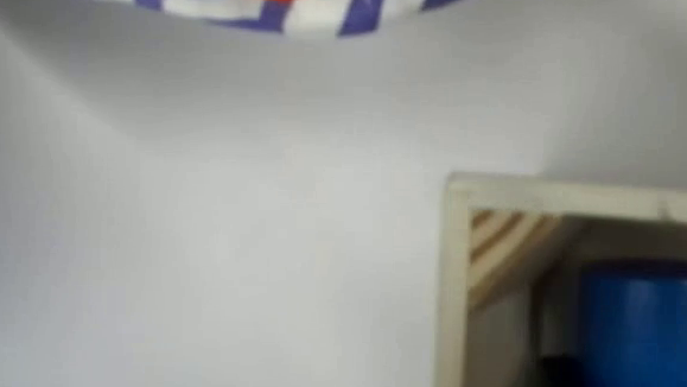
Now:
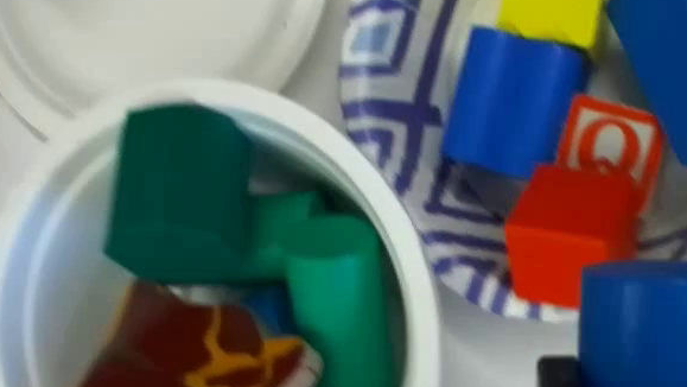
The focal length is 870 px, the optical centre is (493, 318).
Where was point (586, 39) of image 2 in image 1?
out of view
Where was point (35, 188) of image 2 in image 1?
out of view
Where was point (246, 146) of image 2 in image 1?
out of view
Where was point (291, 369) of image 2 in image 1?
out of view
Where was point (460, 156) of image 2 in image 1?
out of view
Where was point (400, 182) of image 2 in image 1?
out of view
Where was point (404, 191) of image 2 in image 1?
out of view
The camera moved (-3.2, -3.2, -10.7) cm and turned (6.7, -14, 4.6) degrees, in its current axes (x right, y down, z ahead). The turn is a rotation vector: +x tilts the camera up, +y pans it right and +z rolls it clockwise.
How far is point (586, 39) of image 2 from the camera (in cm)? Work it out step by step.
In image 1: out of view, so can't triangulate
Depth by eye ≈ 25.9 cm
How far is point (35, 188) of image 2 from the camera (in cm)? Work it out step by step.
In image 1: out of view, so can't triangulate
Depth by eye ≈ 27.3 cm
